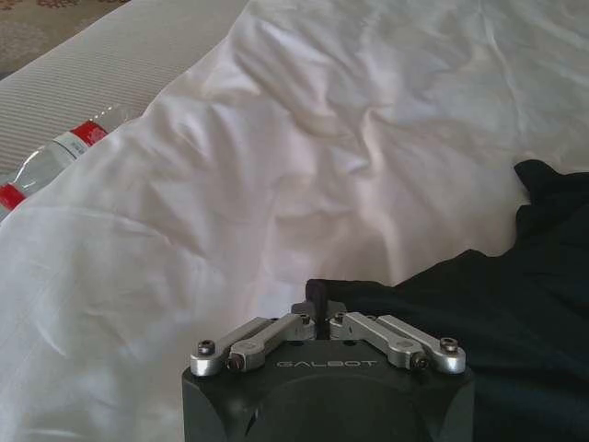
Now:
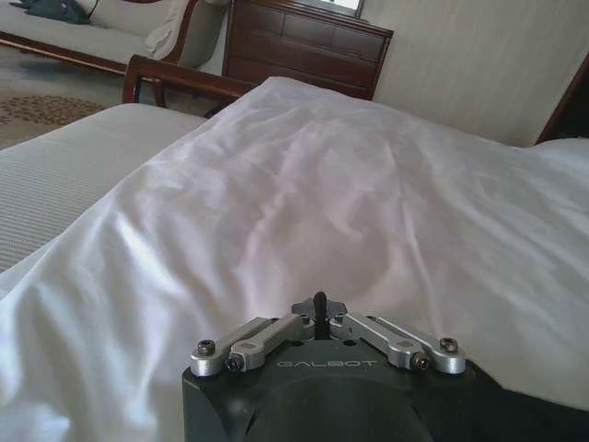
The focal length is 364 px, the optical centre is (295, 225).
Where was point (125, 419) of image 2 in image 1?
[318, 114]
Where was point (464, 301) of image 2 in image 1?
[535, 78]
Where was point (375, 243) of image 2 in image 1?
[460, 42]
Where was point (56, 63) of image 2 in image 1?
out of view
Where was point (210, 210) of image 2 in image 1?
[327, 19]
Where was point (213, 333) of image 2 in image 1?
[354, 83]
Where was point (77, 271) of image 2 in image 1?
[254, 51]
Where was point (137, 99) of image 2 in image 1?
out of view
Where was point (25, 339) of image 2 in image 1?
[248, 76]
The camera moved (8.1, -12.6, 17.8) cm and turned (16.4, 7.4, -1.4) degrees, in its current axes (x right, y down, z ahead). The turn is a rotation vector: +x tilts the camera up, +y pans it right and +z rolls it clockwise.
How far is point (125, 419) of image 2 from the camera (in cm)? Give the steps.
Match in image 1: (318, 114)
Lens distortion: small
Corrected for the turn = (318, 114) rotated by (-16.4, -7.4, 1.4) degrees = (272, 222)
Parallax in y = 222 - 419 = -197 px
Pixels from centre = 222 - 225 = -3 px
Depth = (focal length * move down - pixels from centre * move ahead) / parallax = (364 * (-12.6) - (-3) * 17.8) / (-197) = (-4586.4 - (-53.4)) / (-197) = -4533 / (-197) = 23.0 cm
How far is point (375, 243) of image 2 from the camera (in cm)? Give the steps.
Match in image 1: (460, 42)
Lens distortion: small
Corrected for the turn = (460, 42) rotated by (-16.4, -7.4, 1.4) degrees = (397, 167)
Parallax in y = 167 - 243 = -76 px
Pixels from centre = 167 - 225 = -58 px
Depth = (focal length * move down - pixels from centre * move ahead) / parallax = (364 * (-12.6) - (-58) * 17.8) / (-76) = (-4586.4 - (-1032.4)) / (-76) = -3554 / (-76) = 46.8 cm
